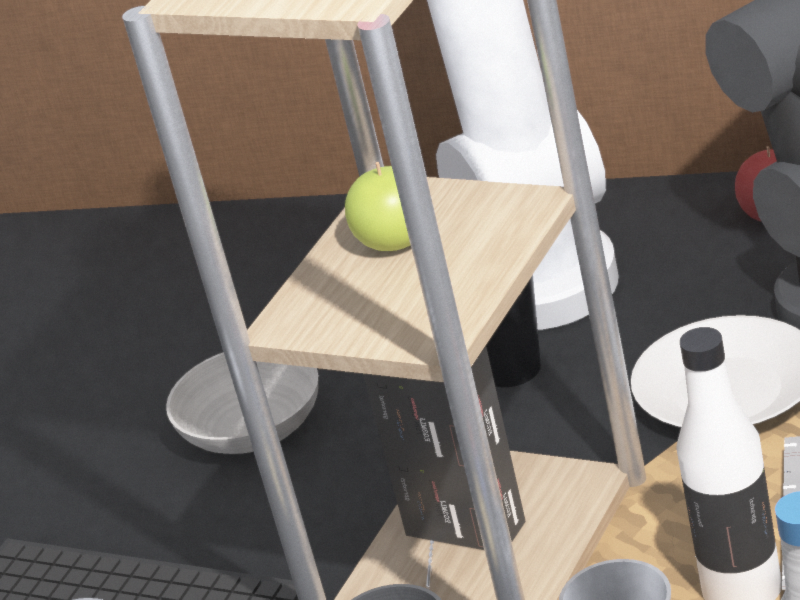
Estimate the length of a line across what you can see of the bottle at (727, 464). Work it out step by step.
Real size ≈ 5.8 cm
Opposite edges: (681, 472), (762, 459)
Apparent size = √((762 - 681)² + (472 - 459)²) = 82 px
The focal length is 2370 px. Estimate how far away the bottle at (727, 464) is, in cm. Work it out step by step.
Distance = focal length · real size / apparent size = 2370 · 5.8 / 82 = 167.6 cm
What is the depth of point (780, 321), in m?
2.015
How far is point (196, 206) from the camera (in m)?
1.611
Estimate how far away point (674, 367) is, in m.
2.015
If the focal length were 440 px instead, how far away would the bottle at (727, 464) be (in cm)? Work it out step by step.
Distance = focal length · real size / apparent size = 440 · 5.8 / 82 = 31.1 cm
